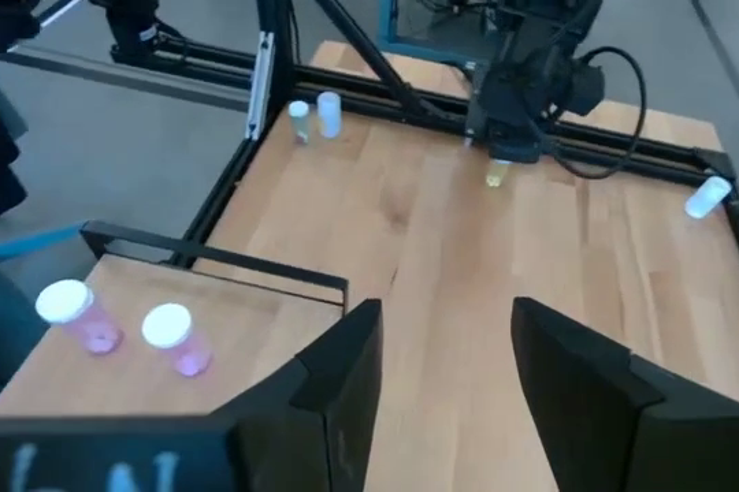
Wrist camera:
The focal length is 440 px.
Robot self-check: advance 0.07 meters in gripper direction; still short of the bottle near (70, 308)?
yes
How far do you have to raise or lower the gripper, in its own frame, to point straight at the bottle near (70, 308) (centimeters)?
7.4 centimeters down
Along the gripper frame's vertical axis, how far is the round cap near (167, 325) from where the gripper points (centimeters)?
8.4 centimeters down
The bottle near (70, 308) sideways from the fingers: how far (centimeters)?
21.5 centimeters to the left
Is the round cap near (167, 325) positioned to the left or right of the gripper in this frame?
left
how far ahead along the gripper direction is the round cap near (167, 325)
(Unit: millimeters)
130 millimeters
